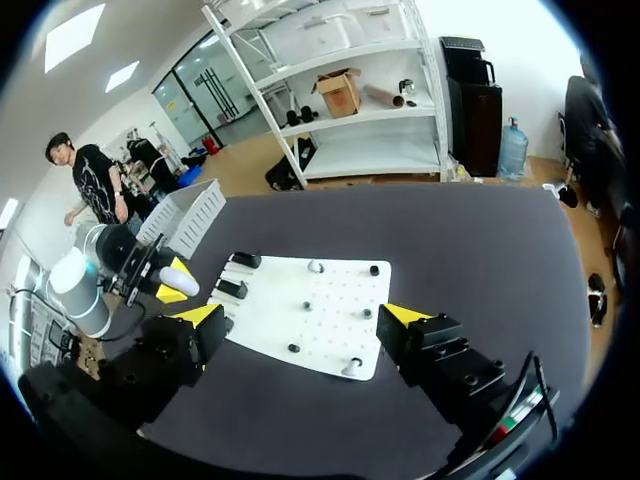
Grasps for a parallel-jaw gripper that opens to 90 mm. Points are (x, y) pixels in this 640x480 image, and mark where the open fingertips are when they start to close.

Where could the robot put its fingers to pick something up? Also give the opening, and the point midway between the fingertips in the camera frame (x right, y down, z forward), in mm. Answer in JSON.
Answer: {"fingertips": [[244, 272], [252, 253]], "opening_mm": 42, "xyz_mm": [-105, 52, 368]}

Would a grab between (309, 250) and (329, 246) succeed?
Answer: No

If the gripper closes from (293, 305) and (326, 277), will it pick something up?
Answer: No

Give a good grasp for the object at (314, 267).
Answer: [[305, 270], [332, 274]]

